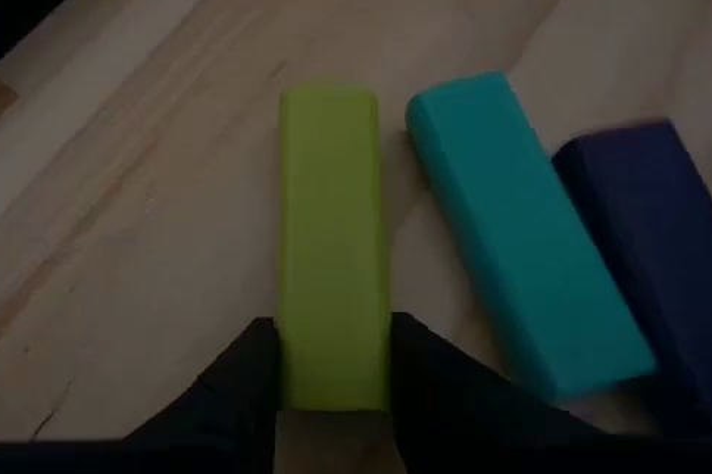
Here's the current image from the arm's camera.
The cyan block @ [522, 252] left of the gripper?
No.
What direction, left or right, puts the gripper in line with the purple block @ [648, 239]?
Right.
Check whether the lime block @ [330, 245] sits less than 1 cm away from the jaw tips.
No.
